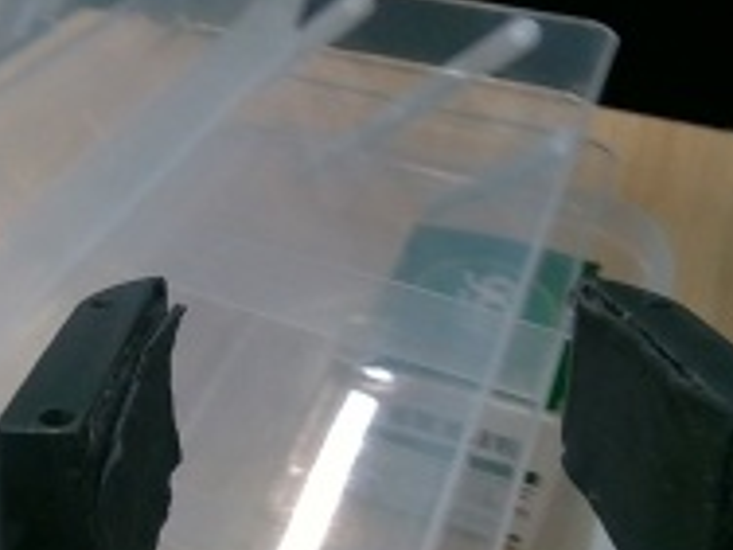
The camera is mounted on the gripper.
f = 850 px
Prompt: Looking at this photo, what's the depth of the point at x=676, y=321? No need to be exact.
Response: Roughly 88 mm

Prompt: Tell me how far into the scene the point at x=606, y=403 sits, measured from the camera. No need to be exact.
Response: Roughly 91 mm

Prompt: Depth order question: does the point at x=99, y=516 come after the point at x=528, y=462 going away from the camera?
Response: Nope

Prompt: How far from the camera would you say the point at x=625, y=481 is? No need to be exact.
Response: Roughly 88 mm

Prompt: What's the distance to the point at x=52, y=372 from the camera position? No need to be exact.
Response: Roughly 75 mm

